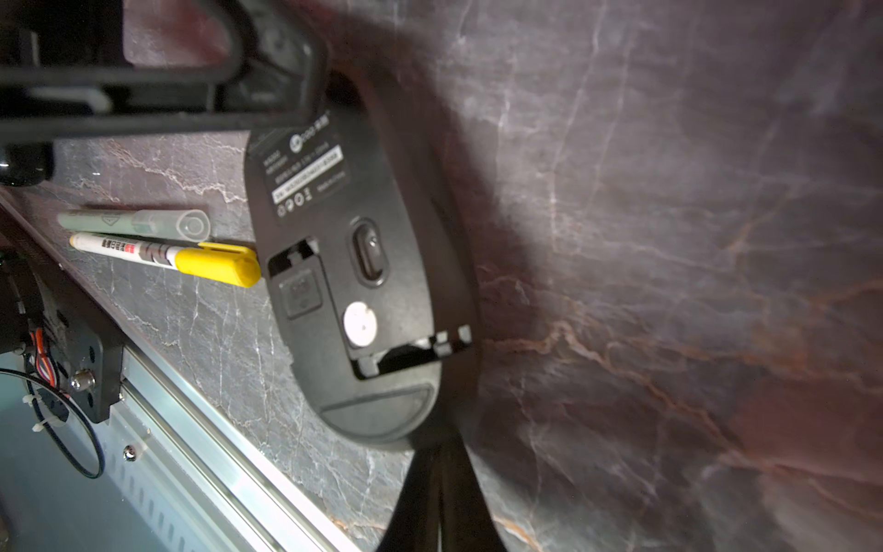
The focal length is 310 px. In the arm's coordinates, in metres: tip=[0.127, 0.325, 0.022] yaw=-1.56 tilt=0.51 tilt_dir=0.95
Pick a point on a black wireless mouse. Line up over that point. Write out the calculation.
Black wireless mouse: pixel (366, 263)
Where the gripper would land: (452, 421)
Offset right in the image ≈ -0.011 m
Offset up in the image ≈ 0.054 m
Image right, in the arm's axes = (cos(yaw), sin(yaw)) = (cos(-1.56), sin(-1.56)) = (0.011, -1.000)
Image up, in the arm's axes = (-sin(yaw), cos(yaw)) = (1.000, 0.011)
Move = offset right × image right + offset up × image up = -0.011 × (0.011, -1.000) + 0.054 × (1.000, 0.011) = (0.054, 0.012) m
Goal = tip + move = (0.127, 0.325) + (0.054, 0.012) = (0.181, 0.337) m
Distance to move = √(0.054² + 0.012²) = 0.055 m
Already lined up (within 0.02 m)? 0.055 ≥ 0.02, so no
